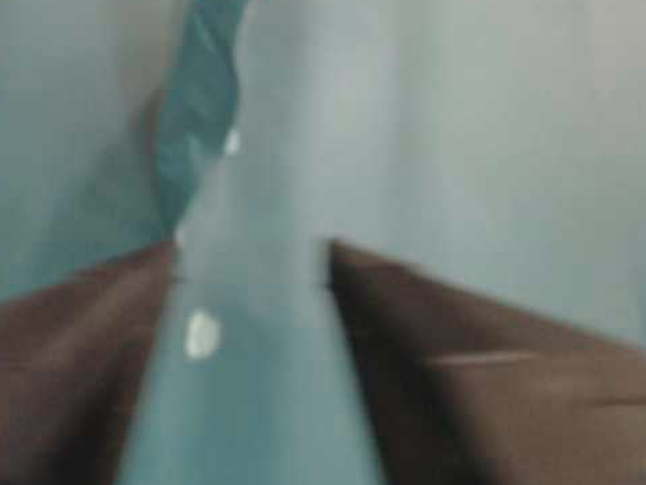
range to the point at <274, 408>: 31 centimeters
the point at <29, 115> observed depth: 35 centimeters
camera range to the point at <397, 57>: 40 centimeters
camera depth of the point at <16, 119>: 35 centimeters
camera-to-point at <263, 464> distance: 30 centimeters
